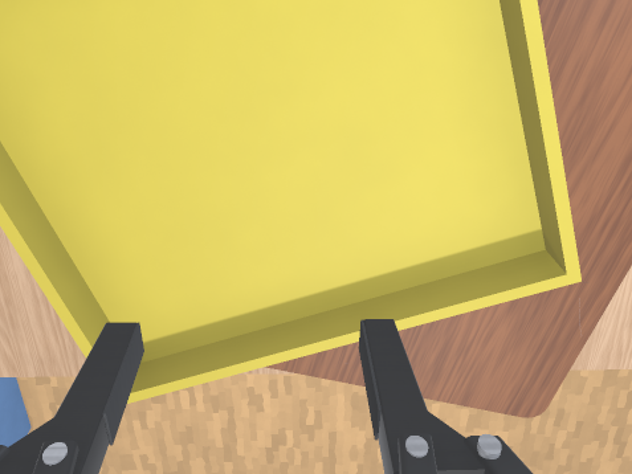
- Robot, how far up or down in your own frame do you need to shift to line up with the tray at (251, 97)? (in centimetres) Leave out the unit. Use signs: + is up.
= 2.4
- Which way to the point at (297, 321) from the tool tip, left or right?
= right
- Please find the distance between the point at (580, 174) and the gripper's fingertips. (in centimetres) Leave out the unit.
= 22.7
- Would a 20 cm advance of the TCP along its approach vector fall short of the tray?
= No
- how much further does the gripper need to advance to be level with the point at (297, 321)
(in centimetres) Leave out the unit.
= 13.6
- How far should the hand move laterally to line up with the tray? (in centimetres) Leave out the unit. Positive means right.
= -0.8
